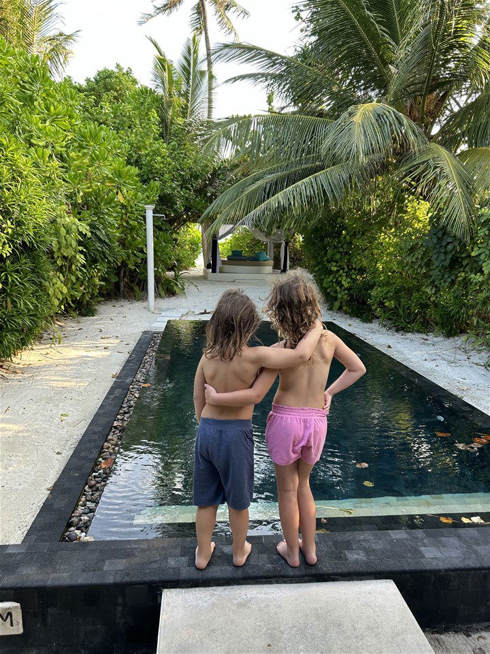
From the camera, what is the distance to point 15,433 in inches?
149

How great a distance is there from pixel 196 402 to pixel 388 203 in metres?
7.69

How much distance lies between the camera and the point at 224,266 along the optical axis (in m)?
16.0

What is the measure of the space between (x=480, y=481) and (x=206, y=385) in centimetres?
228

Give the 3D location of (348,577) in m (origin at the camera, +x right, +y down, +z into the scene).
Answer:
(0.43, 1.04, 1.99)

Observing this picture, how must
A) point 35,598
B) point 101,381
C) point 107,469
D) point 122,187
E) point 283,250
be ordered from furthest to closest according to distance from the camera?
point 283,250, point 122,187, point 101,381, point 107,469, point 35,598

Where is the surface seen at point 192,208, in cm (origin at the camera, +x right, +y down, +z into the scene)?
(-146, -326, 1318)

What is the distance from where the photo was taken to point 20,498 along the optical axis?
9.39ft

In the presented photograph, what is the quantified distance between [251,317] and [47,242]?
4.23 meters

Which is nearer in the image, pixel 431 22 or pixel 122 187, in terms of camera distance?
pixel 431 22

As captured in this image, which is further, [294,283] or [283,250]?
[283,250]

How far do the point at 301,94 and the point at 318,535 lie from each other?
26.8ft

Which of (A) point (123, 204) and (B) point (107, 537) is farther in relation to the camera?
(A) point (123, 204)

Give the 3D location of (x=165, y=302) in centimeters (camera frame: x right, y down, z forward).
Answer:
(-179, -54, 1069)

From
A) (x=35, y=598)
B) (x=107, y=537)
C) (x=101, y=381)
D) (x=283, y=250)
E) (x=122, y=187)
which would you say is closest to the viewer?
(x=35, y=598)

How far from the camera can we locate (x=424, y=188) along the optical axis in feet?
25.8

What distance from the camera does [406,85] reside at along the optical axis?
24.2ft

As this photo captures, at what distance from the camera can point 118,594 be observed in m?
1.86

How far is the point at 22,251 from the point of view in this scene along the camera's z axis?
514 cm

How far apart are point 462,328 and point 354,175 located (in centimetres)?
281

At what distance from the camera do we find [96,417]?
3984 millimetres

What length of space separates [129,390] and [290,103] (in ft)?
21.3

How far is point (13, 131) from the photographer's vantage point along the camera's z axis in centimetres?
616
